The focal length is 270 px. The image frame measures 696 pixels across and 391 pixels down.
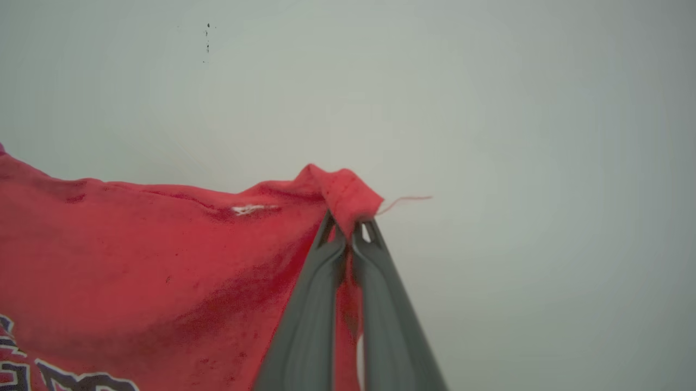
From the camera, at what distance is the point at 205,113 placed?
368mm

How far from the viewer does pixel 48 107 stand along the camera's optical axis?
458 millimetres

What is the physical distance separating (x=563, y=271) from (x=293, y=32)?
415 mm

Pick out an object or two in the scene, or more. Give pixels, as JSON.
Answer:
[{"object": "red cloth", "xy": [135, 255]}]

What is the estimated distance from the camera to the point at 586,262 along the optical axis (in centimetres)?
27.2

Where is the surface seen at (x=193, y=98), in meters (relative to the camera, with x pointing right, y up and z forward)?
(-0.214, 0.133, 0.370)

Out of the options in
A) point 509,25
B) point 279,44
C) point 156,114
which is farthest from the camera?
point 156,114

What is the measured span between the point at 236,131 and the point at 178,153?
0.357 ft

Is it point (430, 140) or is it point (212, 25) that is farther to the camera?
point (212, 25)

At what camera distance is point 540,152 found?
269 millimetres

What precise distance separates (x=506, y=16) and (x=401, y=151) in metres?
0.173

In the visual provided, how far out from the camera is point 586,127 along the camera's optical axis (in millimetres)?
255

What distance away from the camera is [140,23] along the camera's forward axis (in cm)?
37.8

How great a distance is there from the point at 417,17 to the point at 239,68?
0.228 meters

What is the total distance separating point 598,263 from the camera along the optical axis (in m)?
0.269

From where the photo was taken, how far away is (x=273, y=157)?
350mm

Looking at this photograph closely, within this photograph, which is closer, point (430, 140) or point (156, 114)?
point (430, 140)

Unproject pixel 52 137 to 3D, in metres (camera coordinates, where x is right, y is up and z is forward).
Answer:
(-0.545, 0.102, 0.468)
